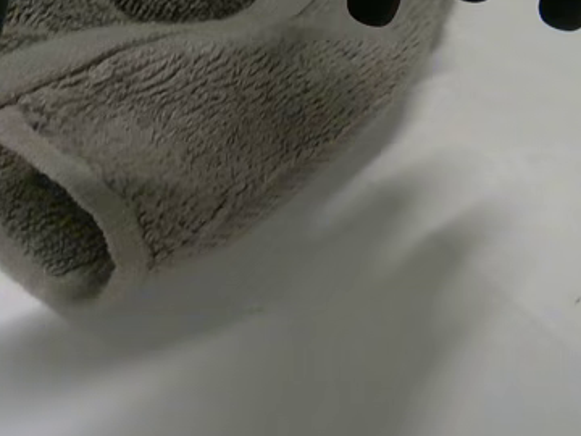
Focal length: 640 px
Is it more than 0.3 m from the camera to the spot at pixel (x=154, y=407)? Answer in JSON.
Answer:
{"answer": false}
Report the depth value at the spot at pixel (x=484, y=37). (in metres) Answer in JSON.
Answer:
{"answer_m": 0.353}
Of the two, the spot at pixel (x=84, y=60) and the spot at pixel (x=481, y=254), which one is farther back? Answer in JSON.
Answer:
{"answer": "spot at pixel (x=481, y=254)"}
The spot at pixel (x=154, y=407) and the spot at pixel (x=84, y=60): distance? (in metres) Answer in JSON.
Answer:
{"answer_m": 0.085}
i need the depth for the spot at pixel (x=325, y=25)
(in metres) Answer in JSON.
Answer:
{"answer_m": 0.238}
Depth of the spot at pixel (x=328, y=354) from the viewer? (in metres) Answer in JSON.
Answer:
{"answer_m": 0.167}
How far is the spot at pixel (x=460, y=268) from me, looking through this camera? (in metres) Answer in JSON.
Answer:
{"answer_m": 0.207}
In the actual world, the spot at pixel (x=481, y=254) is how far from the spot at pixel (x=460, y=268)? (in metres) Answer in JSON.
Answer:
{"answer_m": 0.013}
